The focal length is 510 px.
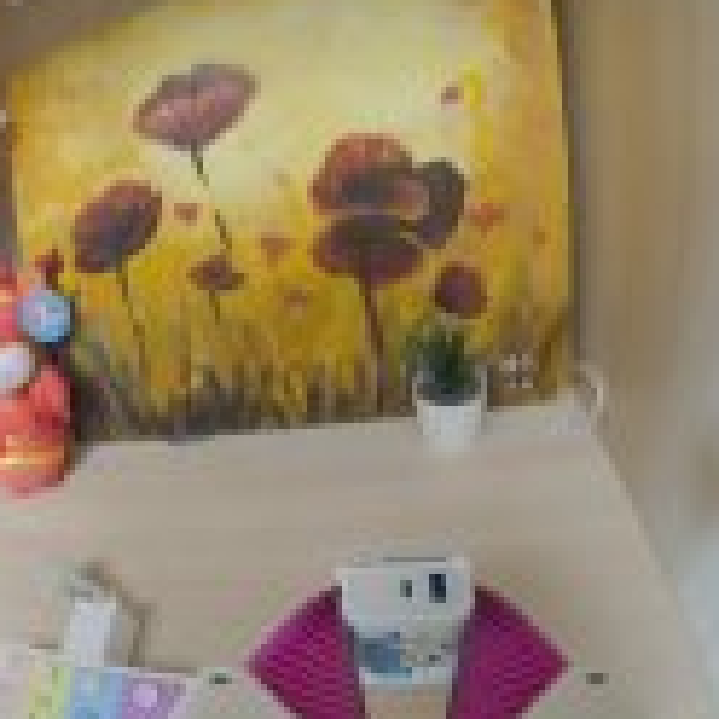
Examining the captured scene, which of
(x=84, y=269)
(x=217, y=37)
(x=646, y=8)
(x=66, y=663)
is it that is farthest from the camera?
(x=84, y=269)

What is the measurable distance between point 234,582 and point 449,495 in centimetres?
17.5

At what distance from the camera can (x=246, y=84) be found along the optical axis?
1.152 ft

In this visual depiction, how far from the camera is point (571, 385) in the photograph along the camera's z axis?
438mm

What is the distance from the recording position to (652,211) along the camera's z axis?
0.265 metres

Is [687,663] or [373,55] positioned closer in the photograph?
[687,663]

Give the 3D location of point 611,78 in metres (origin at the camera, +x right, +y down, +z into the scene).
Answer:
(0.167, -0.196, 0.276)

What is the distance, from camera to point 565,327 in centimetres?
41.4

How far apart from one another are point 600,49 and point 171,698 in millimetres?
494

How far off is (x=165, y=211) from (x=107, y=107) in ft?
0.382

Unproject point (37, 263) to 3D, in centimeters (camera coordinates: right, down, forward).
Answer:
(-31.4, -9.6, 41.3)

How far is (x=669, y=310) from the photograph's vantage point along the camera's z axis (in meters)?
0.263

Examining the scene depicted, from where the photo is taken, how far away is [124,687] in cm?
22.6

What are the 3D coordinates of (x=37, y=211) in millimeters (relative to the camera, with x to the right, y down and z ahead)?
(-308, -143, 394)

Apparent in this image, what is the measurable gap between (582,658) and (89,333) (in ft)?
1.577

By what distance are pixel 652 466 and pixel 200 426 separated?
38.9cm

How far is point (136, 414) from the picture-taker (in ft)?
1.529

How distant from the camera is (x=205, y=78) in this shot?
0.350 metres

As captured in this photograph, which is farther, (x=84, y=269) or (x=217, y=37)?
(x=84, y=269)

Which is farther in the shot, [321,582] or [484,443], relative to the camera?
[484,443]

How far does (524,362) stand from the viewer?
429 mm

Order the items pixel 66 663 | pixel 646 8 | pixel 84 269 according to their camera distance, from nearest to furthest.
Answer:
pixel 646 8 < pixel 66 663 < pixel 84 269

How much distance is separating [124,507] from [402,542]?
0.254 m
